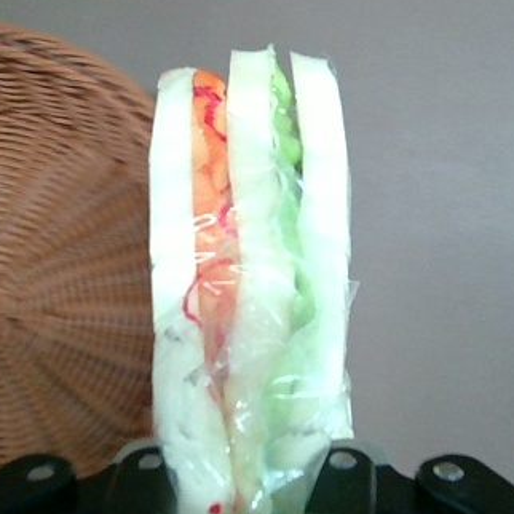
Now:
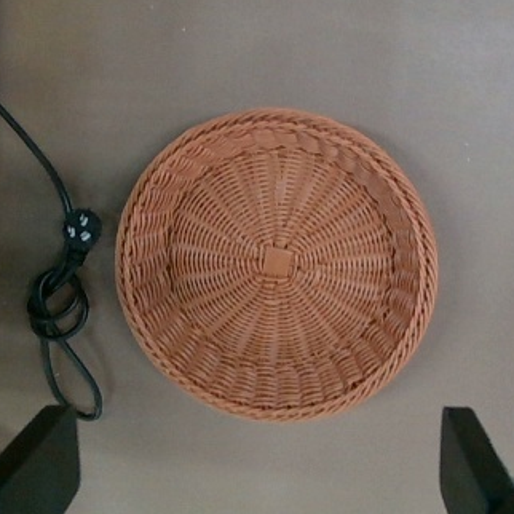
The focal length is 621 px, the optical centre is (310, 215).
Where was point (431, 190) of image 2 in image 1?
hidden
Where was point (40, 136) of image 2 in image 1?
out of view
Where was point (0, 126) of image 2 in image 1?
out of view
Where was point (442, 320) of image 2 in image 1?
hidden
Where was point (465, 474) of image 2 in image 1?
on the gripper
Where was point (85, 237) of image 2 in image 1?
out of view
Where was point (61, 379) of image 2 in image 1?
out of view
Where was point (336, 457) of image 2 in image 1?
out of view
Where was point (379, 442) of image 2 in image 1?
out of view
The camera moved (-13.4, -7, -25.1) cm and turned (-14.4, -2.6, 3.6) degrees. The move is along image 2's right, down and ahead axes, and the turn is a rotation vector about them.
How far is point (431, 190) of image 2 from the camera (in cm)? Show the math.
In image 1: hidden, so can't triangulate
Depth ≈ 59.2 cm
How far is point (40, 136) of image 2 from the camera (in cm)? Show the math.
In image 1: out of view, so can't triangulate
Depth ≈ 60.6 cm
